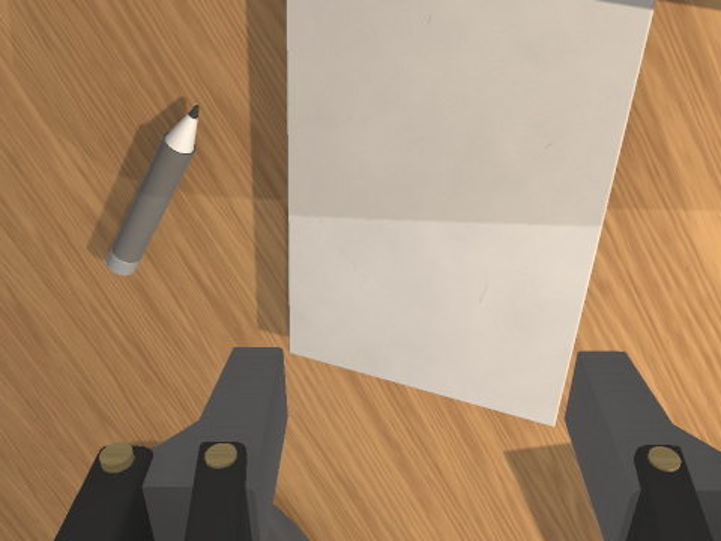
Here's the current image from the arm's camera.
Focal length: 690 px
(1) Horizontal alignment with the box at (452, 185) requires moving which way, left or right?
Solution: right
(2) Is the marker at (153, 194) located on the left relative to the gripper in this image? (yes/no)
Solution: Yes.
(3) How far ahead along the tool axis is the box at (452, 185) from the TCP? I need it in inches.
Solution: 7.8
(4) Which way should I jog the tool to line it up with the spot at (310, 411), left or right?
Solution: left
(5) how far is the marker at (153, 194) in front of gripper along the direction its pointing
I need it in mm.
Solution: 262
